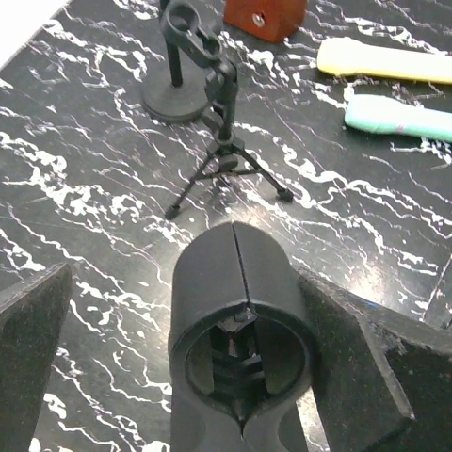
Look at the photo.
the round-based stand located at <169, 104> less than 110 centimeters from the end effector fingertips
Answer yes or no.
yes
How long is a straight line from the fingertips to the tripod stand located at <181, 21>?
248 millimeters
